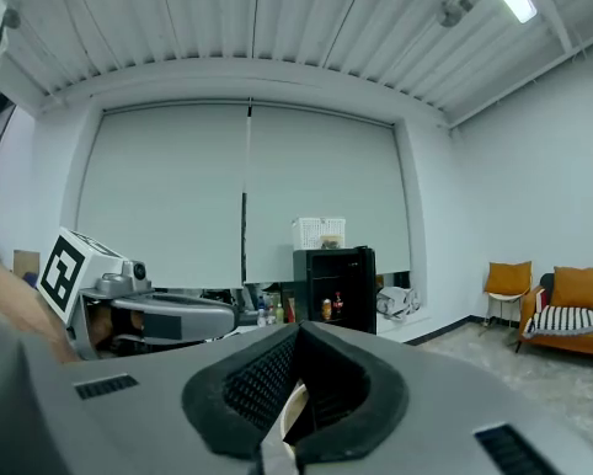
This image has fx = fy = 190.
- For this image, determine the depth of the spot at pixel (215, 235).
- About 153 cm
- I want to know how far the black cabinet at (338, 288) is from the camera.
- About 123 cm
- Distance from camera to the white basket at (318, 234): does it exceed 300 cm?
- No
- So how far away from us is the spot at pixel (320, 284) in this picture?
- About 120 cm
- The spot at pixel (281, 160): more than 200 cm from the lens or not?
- No
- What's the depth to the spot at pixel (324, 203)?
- About 174 cm
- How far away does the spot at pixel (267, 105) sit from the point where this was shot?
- About 171 cm
